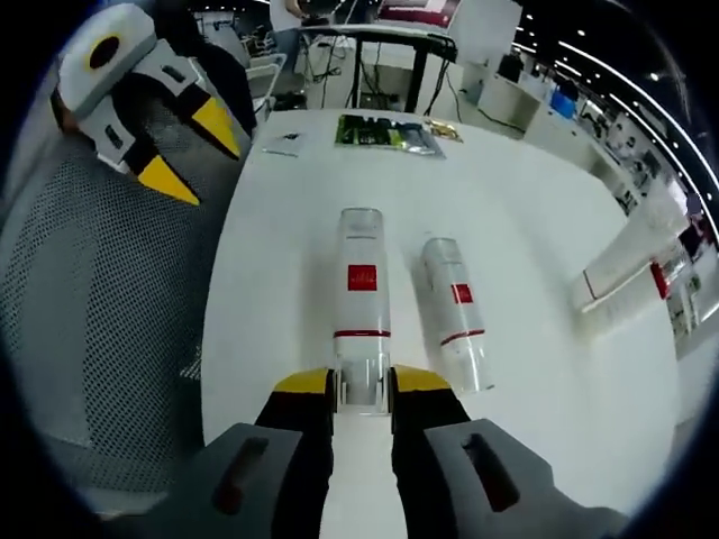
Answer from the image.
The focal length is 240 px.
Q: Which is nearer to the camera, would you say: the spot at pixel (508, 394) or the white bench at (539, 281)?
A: Closer: the spot at pixel (508, 394)
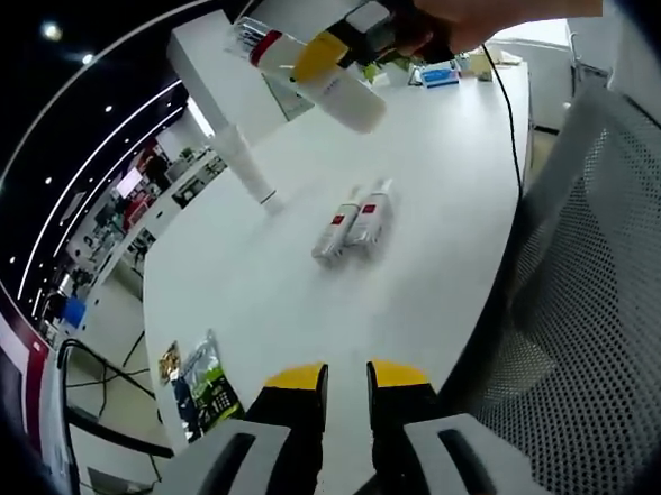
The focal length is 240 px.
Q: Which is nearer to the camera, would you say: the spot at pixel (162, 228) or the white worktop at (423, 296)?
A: Closer: the white worktop at (423, 296)
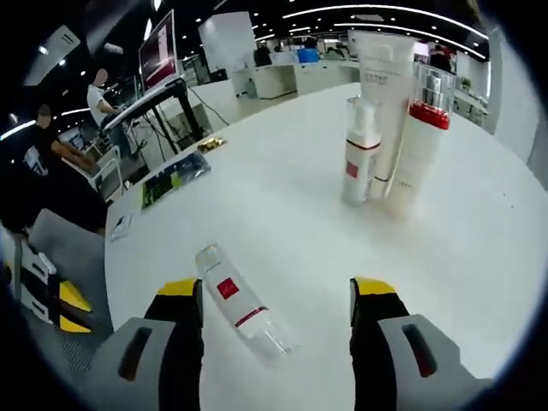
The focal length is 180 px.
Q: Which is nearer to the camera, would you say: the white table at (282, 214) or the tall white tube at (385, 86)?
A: Closer: the tall white tube
